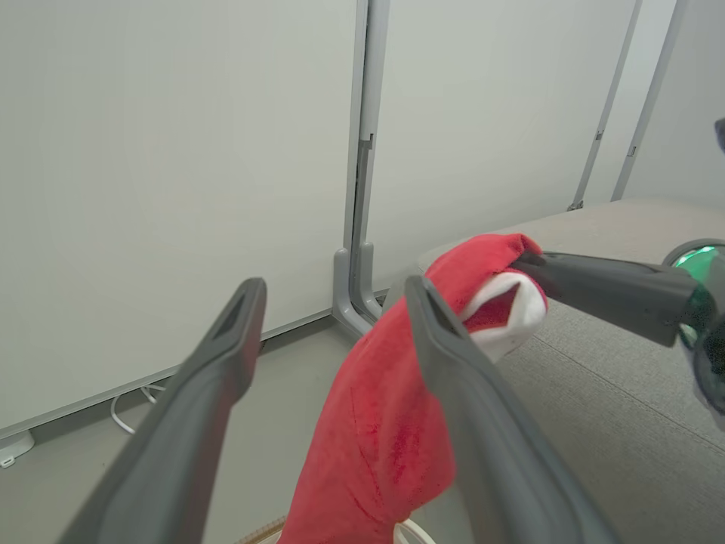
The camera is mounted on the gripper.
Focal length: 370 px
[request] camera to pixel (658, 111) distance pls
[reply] 1234mm
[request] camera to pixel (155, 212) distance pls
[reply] 586mm
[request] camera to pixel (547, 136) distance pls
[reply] 1201mm
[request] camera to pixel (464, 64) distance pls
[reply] 863mm
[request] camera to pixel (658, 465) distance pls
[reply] 354mm
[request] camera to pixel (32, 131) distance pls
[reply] 446mm
